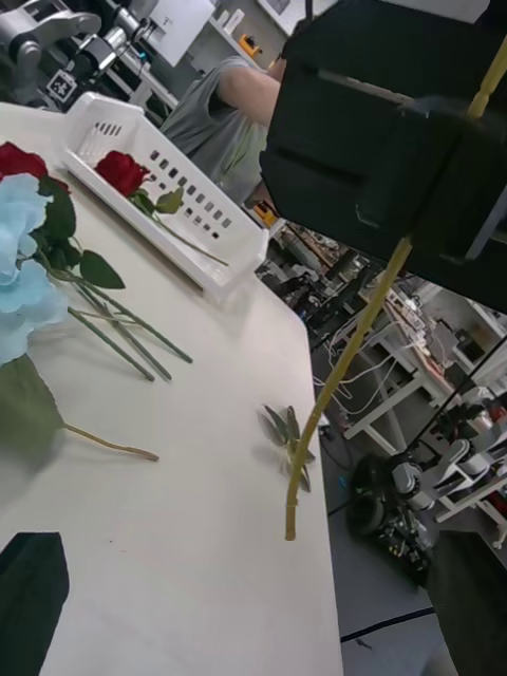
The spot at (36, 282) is 10.1 cm above the table.
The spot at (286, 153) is 26.0 cm above the table.
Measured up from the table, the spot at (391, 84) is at 29.3 cm.
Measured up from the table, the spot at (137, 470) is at 0.0 cm.
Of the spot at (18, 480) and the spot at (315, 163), the spot at (315, 163) is higher.
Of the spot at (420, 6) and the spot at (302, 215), the spot at (302, 215) is lower.
